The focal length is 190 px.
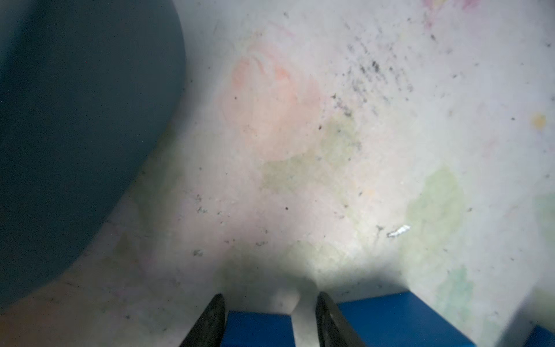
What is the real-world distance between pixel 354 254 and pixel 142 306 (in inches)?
4.13

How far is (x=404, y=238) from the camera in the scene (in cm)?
9.7

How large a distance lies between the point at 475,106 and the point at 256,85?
105 mm

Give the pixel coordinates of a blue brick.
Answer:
[257, 328]

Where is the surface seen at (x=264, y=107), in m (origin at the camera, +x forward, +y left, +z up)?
(0.089, 0.003, 0.034)

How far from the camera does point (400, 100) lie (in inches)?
3.60

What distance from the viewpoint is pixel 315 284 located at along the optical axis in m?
0.10

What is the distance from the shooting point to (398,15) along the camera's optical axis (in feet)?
0.29

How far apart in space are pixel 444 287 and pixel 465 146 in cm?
6.7

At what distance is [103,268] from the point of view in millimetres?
92

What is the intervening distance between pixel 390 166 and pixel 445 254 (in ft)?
0.17

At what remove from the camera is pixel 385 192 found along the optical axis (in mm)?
94

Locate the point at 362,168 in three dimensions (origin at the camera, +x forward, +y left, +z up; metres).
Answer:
(0.093, -0.044, 0.008)

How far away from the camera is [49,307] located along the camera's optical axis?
9.2 cm

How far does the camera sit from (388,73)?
0.296ft
